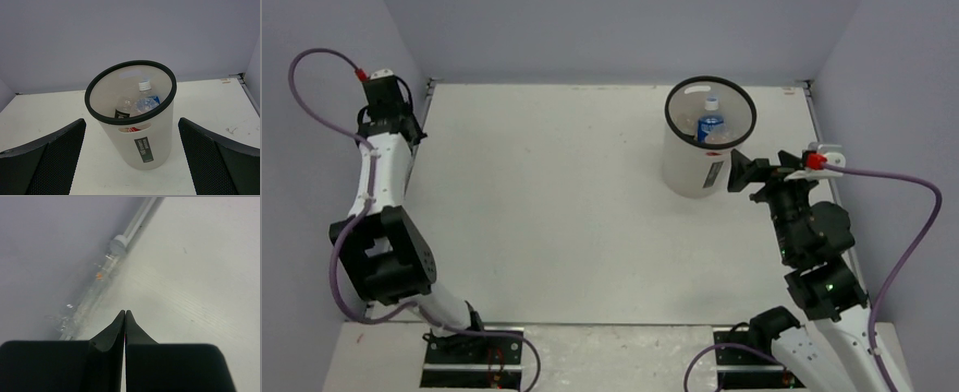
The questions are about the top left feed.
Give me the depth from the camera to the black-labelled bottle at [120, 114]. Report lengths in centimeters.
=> 42.4 centimeters.
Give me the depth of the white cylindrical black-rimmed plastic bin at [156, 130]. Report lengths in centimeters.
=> 31.5 centimeters.
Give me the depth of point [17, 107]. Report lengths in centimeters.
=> 79.4 centimeters.
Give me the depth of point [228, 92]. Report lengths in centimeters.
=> 59.5 centimeters.
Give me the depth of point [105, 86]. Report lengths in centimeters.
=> 40.5 centimeters.
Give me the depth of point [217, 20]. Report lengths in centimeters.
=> 53.6 centimeters.
